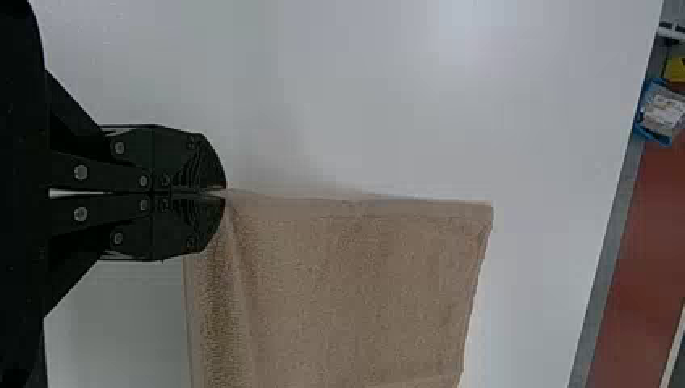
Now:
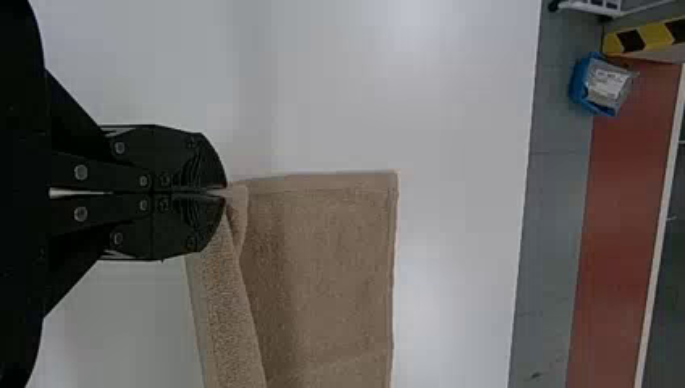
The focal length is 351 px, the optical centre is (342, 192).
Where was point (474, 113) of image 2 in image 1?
[567, 161]
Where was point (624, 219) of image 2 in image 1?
[663, 250]
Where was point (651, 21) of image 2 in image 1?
out of view
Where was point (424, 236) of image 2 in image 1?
[505, 274]
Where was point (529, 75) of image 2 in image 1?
[624, 125]
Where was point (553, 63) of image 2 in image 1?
hidden
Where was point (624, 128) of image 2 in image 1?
[676, 157]
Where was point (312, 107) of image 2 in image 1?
[427, 150]
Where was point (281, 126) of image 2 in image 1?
[398, 167]
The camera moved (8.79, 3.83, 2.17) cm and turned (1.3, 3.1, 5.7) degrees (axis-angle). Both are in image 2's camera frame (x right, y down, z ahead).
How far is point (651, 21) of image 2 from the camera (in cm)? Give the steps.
Match in image 1: out of view, so can't triangulate
Depth by eye ≈ 156.3 cm
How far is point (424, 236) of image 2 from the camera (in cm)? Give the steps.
Match in image 1: (505, 274)
Lens distortion: small
Corrected for the turn = (505, 274) rotated by (-1.3, -3.1, -5.7) degrees = (491, 265)
Parallax in x = 491 - 424 = 67 px
Pixels from centre = 491 - 342 = 149 px
Depth = (focal length * move right - pixels from centre * move ahead) / parallax = (351 * 8.79 - 149 * 2.17) / 67 = (3085.29 - 323.33) / 67 = 2761.96 / 67 = 41.2 cm
